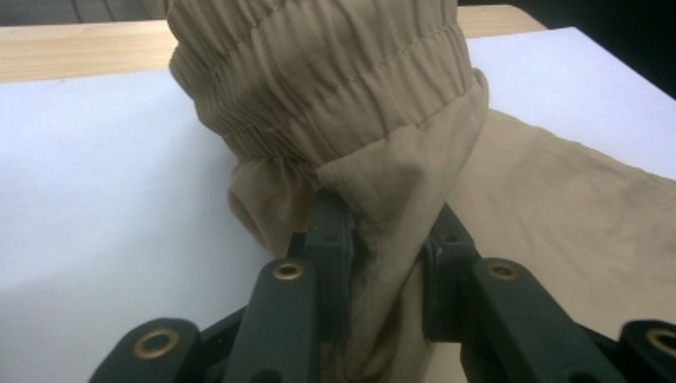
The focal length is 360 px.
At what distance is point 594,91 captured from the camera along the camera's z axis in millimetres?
401

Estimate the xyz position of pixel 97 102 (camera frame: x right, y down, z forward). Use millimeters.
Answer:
(-156, -57, 234)

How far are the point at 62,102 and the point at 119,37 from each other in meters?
0.115

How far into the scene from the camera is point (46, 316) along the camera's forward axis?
158 millimetres

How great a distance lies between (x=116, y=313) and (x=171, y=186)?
2.92 inches

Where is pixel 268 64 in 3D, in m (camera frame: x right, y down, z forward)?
(-0.017, -0.032, 0.091)

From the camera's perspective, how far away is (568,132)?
1.107 ft

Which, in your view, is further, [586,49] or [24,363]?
[586,49]

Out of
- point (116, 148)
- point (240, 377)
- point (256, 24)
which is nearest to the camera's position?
point (240, 377)

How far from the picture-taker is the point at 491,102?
0.338 m

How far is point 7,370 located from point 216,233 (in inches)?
3.84

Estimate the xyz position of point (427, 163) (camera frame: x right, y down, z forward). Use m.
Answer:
(0.022, -0.007, 0.088)

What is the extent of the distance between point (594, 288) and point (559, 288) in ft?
0.085

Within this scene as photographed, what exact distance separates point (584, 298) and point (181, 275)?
0.765 ft

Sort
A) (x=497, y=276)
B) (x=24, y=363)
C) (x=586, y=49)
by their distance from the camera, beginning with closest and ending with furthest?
1. (x=497, y=276)
2. (x=24, y=363)
3. (x=586, y=49)

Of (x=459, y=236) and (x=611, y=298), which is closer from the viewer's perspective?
(x=459, y=236)

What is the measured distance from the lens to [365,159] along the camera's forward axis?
92 millimetres

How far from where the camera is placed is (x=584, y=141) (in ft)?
1.097

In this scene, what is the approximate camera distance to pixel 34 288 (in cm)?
16.3

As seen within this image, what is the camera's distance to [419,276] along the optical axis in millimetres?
87

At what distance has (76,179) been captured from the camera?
0.653 ft

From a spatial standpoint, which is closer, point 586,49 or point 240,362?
point 240,362

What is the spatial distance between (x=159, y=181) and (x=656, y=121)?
48.9 centimetres
